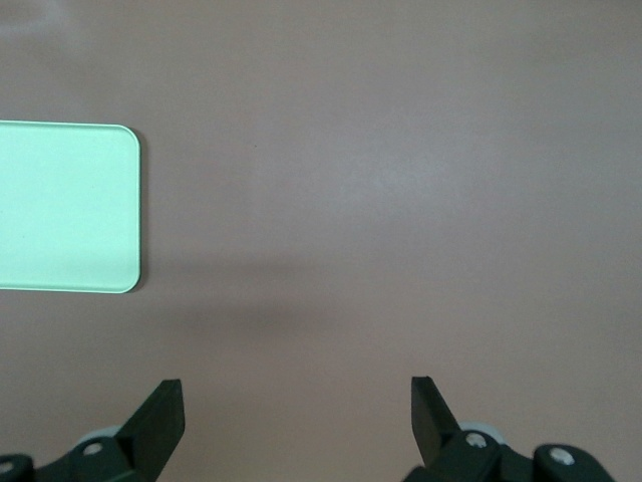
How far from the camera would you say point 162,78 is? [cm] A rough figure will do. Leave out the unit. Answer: 60
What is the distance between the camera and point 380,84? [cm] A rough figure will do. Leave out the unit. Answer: 60
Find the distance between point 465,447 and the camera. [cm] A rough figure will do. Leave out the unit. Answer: 10
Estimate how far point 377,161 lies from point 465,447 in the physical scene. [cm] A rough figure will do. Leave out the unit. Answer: 54
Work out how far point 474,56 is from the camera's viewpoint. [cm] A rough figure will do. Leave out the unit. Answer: 59
